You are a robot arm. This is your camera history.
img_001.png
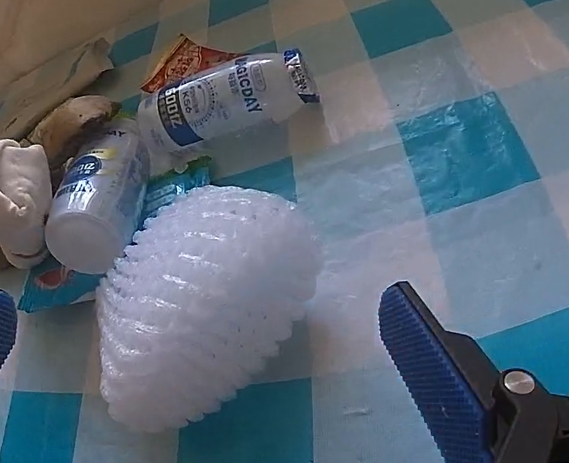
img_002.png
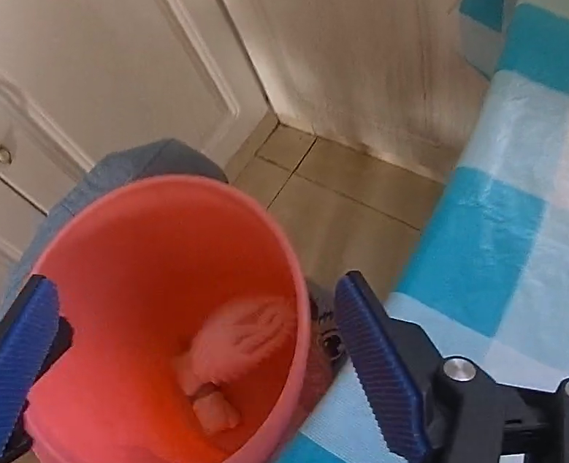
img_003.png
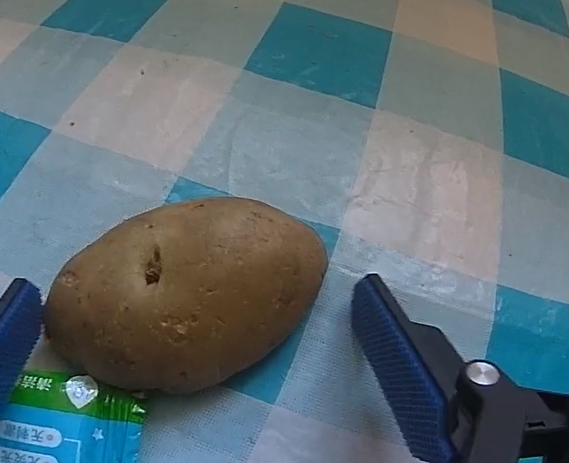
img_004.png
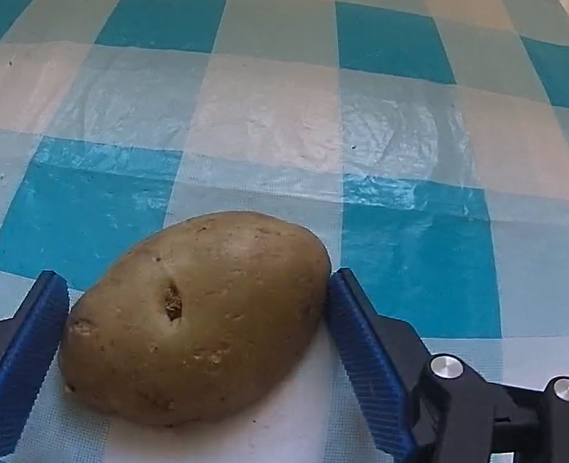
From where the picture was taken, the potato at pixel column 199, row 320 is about 10.2 centimeters away.
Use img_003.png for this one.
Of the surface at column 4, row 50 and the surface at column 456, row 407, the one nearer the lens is the surface at column 456, row 407.
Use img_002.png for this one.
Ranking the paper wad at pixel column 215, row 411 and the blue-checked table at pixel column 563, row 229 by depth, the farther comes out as the paper wad.
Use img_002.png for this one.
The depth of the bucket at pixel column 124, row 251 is 35.0 centimeters.
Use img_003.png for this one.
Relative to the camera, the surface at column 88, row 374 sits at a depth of 10.4 centimeters.
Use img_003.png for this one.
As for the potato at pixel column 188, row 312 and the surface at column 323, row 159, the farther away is the surface at column 323, row 159.
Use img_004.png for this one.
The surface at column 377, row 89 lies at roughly 17.9 centimeters from the camera.
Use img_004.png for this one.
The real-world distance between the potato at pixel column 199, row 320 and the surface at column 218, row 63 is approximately 11.9 centimeters.
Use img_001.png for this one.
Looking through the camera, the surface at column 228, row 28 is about 32.5 centimeters away.
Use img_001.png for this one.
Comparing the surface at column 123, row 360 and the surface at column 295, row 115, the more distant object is the surface at column 295, row 115.
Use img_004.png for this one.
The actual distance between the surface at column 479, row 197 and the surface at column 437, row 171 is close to 1.9 centimeters.
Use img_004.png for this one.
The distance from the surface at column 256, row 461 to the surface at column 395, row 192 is 9.7 centimeters.
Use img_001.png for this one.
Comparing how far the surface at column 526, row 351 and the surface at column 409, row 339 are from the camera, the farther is the surface at column 526, row 351.
